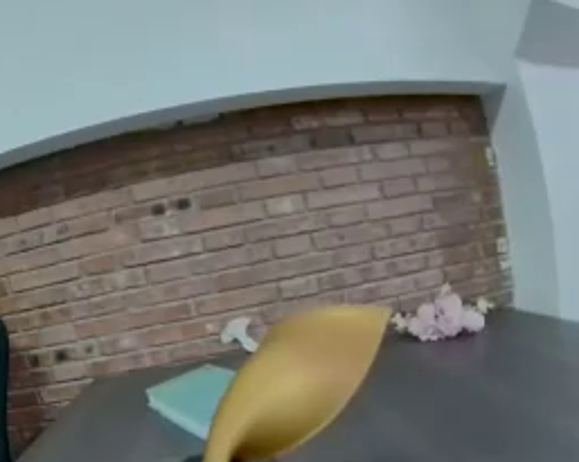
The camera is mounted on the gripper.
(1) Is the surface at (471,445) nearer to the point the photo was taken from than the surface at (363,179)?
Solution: Yes.
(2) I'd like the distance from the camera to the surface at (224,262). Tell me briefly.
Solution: The depth is 36.9 inches.
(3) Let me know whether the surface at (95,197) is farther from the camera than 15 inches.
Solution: Yes.
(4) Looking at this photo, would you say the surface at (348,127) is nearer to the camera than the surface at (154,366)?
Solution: No.
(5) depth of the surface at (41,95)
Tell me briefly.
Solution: The surface at (41,95) sits about 28.8 inches away.
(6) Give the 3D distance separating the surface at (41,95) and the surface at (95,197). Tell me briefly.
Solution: 12.4 inches
